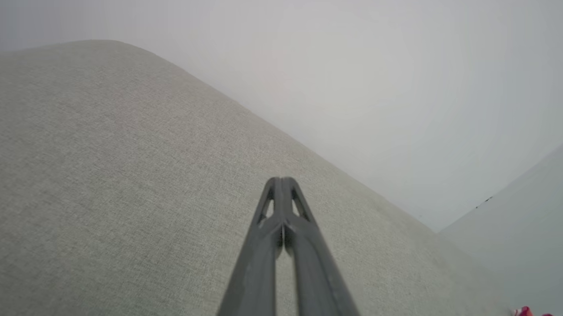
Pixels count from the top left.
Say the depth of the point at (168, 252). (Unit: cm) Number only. 19.7
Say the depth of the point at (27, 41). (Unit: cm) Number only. 61.3
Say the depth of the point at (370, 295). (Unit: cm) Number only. 27.8
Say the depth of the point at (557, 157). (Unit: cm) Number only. 65.0
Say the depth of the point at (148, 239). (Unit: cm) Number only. 19.7
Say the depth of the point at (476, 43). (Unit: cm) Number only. 51.7
